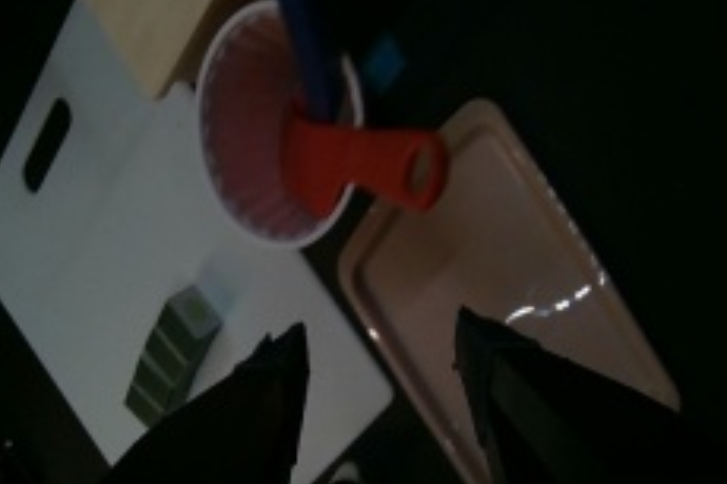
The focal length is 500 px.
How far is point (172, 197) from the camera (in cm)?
41.9
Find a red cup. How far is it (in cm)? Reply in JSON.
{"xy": [260, 109], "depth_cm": 28.9}
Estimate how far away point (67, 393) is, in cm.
50.6
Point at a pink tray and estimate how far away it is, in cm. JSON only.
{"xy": [513, 276], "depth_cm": 34.3}
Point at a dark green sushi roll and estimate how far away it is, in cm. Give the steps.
Pixel: (172, 349)
Opposite edges: (148, 345), (196, 368)
Size in pixels = sqrt((196 - 148)^2 + (368 - 345)^2) = 53 px
Actual size ≈ 4.2 cm
Distance from the camera = focal length * actual size / size in pixels = 500 * 4.2 / 53 = 39.6 cm
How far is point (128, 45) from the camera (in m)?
0.271
